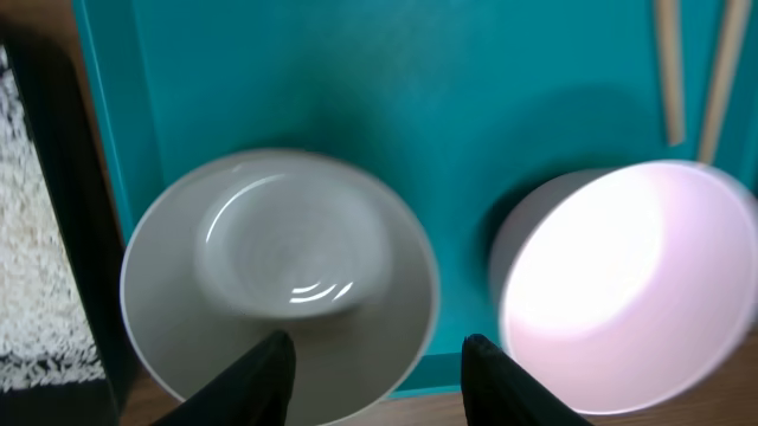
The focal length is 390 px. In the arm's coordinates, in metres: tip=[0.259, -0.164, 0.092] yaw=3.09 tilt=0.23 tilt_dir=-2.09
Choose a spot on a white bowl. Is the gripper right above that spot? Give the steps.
White bowl: pixel (280, 244)
Going straight down, the gripper lands at: (358, 234)
Error right in the picture ≈ -0.038 m
Error up in the picture ≈ -0.005 m
Picture right, in the arm's axes = (cos(yaw), sin(yaw)) = (cos(3.09), sin(3.09)) = (-0.999, 0.052)
Picture up, in the arm's axes = (-sin(yaw), cos(yaw)) = (-0.052, -0.999)
Move = error right × picture right + error up × picture up = -0.038 × (-0.999, 0.052) + (-0.005) × (-0.052, -0.999) = (0.038, 0.003) m
Goal = tip + move = (0.259, -0.164) + (0.038, 0.003) = (0.297, -0.161) m
Distance to move = √(0.038² + 0.003²) = 0.038 m
Lined up (within 0.02 m)? 0.038 ≥ 0.02, so no
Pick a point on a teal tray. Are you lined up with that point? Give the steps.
Teal tray: pixel (475, 96)
Going straight down, the gripper lands at: (358, 234)
Error right in the picture ≈ 0.056 m
Error up in the picture ≈ 0.065 m
Picture right, in the arm's axes = (cos(yaw), sin(yaw)) = (cos(3.09), sin(3.09)) = (-0.999, 0.052)
Picture up, in the arm's axes = (-sin(yaw), cos(yaw)) = (-0.052, -0.999)
Move = error right × picture right + error up × picture up = 0.056 × (-0.999, 0.052) + 0.065 × (-0.052, -0.999) = (-0.059, -0.062) m
Goal = tip + move = (0.259, -0.164) + (-0.059, -0.062) = (0.200, -0.226) m
Distance to move = √((-0.059)² + (-0.062)²) = 0.086 m
Lined up (within 0.02 m)? 0.086 ≥ 0.02, so no
